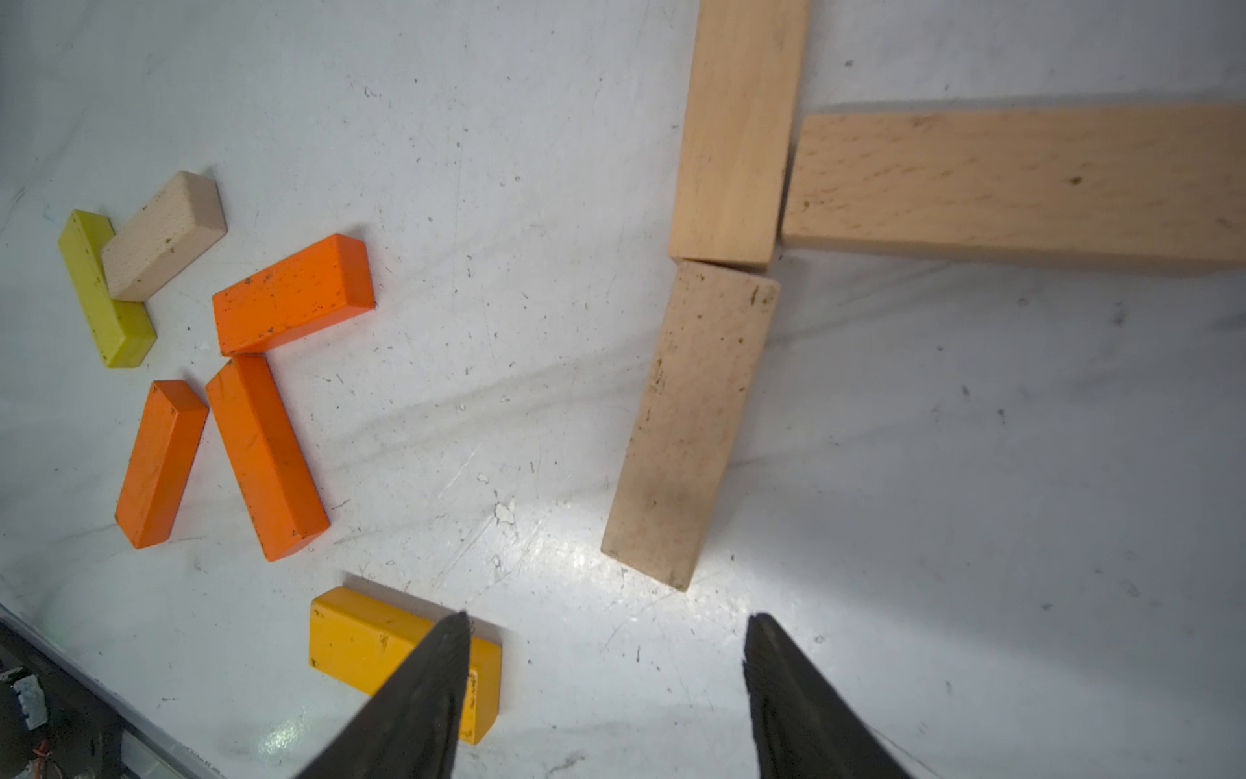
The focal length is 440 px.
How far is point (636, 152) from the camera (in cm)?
14.5
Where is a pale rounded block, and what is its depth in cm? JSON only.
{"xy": [166, 235], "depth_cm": 22.2}
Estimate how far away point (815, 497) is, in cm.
12.9
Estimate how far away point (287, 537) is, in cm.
19.5
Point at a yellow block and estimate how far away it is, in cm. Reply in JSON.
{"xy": [364, 648], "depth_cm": 17.8}
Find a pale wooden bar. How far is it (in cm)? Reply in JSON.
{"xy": [692, 426], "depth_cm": 12.7}
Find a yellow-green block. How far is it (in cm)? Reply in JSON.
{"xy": [97, 289], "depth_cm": 25.0}
